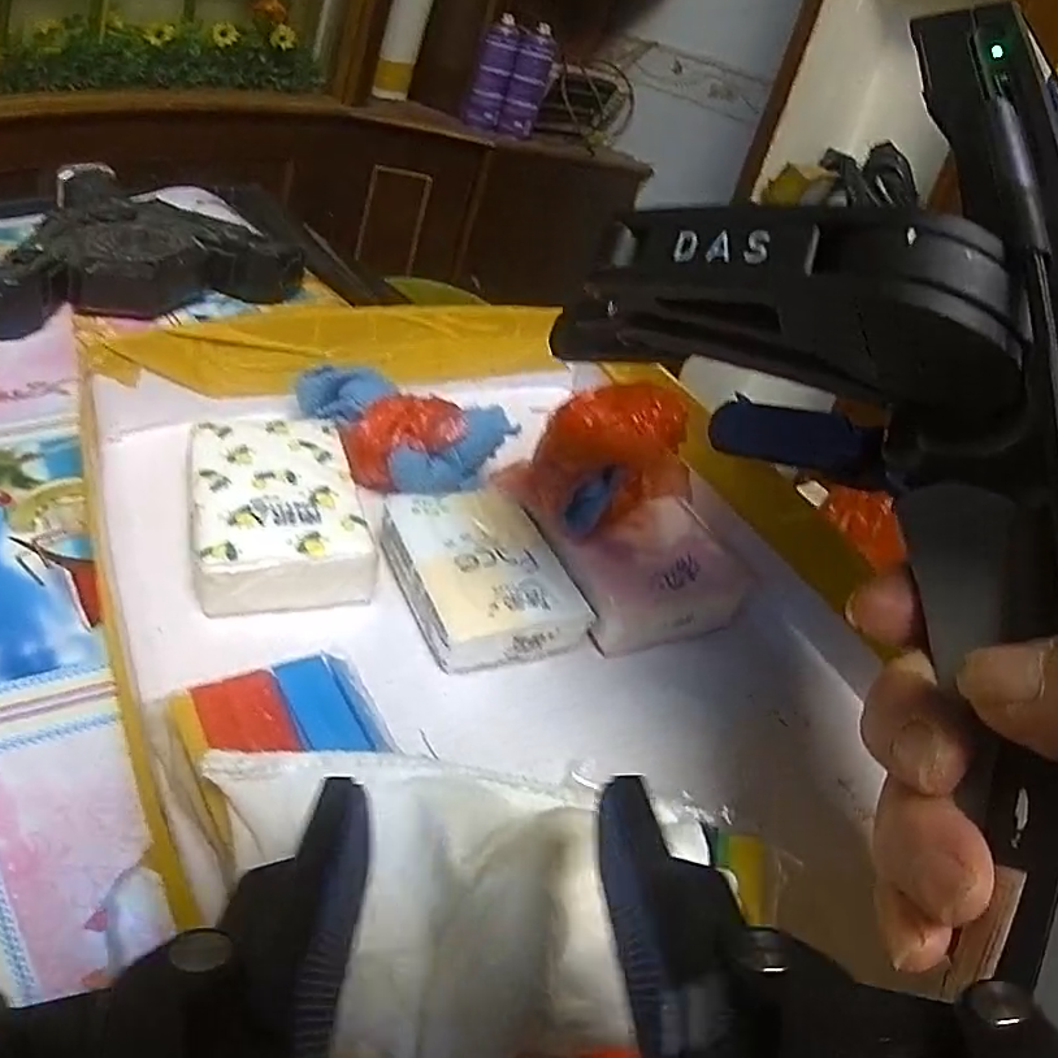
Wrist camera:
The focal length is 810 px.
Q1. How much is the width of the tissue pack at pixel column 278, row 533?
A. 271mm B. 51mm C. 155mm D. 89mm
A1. B

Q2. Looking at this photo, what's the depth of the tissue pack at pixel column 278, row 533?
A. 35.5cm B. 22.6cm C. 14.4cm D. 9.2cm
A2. B

